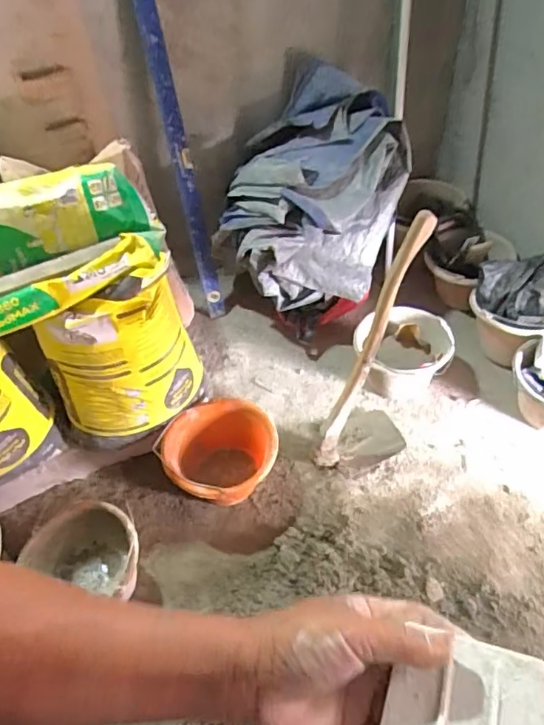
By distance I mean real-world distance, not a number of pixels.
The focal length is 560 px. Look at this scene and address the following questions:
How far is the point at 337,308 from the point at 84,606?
1.39 meters

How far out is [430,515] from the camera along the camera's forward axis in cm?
131.8

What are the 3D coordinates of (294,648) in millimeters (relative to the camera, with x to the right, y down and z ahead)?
(13, 165, 325)

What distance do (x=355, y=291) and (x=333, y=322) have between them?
17.3cm

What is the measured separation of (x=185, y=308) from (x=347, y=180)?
578 mm

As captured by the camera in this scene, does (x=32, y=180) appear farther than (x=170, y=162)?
No

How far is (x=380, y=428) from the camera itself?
4.853 ft

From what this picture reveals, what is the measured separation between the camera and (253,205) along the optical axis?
4.837 ft

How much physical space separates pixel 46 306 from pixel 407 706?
2.954 feet

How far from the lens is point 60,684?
32.5 cm

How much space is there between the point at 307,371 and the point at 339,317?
0.612ft

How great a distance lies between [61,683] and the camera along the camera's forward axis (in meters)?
0.33

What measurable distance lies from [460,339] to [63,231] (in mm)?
1197

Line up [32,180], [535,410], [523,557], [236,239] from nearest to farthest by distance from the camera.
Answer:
[32,180]
[523,557]
[535,410]
[236,239]

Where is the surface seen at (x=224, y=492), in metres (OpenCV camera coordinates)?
(-0.104, 0.284, 1.235)

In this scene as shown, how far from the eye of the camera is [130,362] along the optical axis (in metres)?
1.14

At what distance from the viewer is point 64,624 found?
33.3cm

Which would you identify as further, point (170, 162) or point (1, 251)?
point (170, 162)

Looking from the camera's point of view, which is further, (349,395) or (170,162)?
(170,162)

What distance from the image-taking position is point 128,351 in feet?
3.67

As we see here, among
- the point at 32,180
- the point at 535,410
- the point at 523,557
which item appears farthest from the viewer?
the point at 535,410

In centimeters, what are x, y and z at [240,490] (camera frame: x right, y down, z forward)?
(-7.0, 28.4, 125.0)

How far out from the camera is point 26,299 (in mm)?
1011
